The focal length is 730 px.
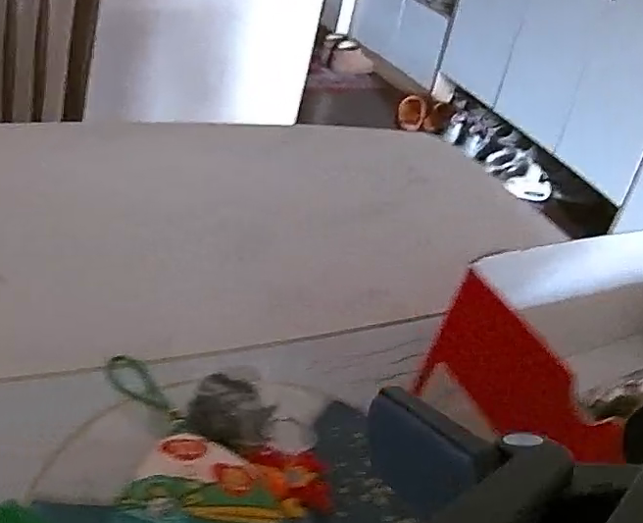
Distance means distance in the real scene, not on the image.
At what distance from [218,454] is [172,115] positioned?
1220 mm

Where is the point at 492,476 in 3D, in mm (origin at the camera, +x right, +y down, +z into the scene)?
(24, 28, 95)

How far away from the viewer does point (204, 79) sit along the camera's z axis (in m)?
1.455

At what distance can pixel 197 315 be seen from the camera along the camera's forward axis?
1.554 ft

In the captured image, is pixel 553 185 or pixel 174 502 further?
pixel 553 185

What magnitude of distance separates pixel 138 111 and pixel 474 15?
66.96 inches

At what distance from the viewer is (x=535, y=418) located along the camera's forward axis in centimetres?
36.6

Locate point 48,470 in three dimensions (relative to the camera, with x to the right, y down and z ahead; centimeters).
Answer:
(-13.4, 10.8, 34.3)

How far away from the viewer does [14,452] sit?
13.54 inches

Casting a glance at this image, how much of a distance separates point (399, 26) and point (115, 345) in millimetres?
2854

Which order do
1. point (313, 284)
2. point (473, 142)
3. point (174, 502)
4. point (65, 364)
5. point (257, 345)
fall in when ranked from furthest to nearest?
point (473, 142) → point (313, 284) → point (257, 345) → point (65, 364) → point (174, 502)

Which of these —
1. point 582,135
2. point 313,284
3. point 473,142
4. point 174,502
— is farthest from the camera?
point 473,142

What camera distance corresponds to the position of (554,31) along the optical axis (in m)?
2.369

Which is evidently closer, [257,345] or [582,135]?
[257,345]

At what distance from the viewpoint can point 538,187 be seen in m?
2.518

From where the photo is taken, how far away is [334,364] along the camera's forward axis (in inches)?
18.66

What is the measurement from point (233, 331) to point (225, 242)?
0.096 m

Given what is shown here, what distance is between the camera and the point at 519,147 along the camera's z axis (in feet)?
8.622

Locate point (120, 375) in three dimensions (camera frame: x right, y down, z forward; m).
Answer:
(-0.115, 0.067, 0.410)

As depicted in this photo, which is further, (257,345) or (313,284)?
(313,284)

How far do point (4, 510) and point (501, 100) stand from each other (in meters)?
2.581

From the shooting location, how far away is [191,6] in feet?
4.393

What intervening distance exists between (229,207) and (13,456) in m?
0.298
